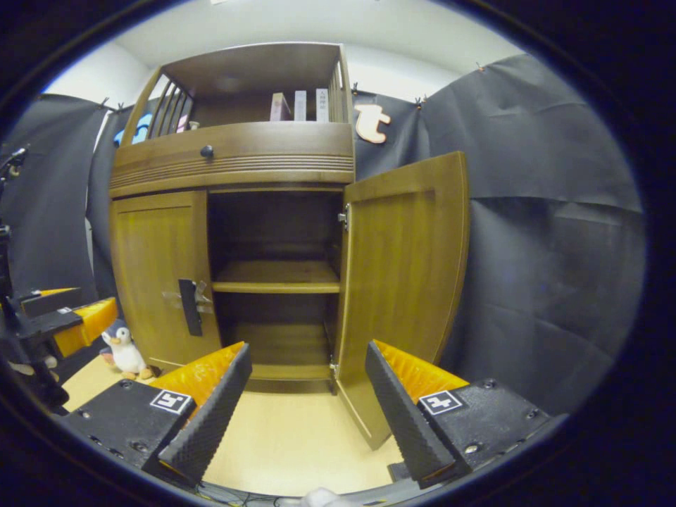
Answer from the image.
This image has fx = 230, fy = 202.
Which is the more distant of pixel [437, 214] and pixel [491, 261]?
pixel [491, 261]
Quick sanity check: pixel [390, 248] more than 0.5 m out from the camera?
no
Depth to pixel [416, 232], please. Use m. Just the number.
0.228
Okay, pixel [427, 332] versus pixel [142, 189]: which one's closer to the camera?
pixel [427, 332]
